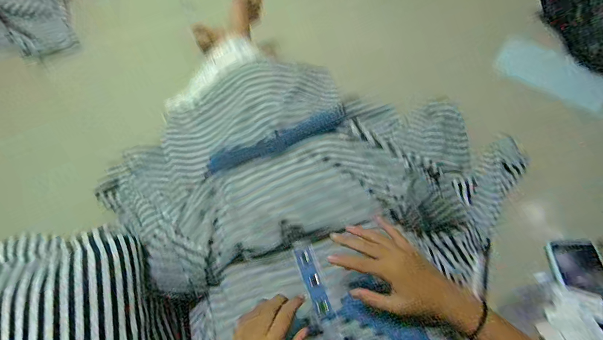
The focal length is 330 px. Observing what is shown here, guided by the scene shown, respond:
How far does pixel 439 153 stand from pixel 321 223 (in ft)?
1.07

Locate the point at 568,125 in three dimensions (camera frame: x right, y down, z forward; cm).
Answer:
(64.5, -10.8, 81.6)

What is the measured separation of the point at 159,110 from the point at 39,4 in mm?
364

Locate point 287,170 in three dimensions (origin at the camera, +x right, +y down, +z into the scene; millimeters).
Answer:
(-21, 0, 487)

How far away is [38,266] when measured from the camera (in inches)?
15.49

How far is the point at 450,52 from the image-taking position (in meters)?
1.04

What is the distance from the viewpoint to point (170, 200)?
1.893 feet

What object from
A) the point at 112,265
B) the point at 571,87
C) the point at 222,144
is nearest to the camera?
the point at 112,265

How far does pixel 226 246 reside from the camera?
17.98 inches

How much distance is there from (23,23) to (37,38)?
0.05 m

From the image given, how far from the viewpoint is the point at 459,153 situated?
662 mm

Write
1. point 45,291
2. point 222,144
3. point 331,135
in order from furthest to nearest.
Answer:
point 222,144 > point 331,135 > point 45,291

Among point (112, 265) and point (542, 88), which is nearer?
point (112, 265)

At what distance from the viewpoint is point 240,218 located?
0.46 metres

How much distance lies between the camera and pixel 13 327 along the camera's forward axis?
1.165 feet

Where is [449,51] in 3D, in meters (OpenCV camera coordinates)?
(0.459, -0.372, 1.038)

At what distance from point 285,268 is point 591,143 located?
31.45 inches

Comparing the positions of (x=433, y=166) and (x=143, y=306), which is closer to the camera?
(x=143, y=306)

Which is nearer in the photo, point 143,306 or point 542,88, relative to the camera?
point 143,306

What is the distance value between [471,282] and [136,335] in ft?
1.66

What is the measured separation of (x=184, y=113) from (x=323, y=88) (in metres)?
0.28

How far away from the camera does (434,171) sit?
0.52 m

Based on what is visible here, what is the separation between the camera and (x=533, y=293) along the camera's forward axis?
0.55m
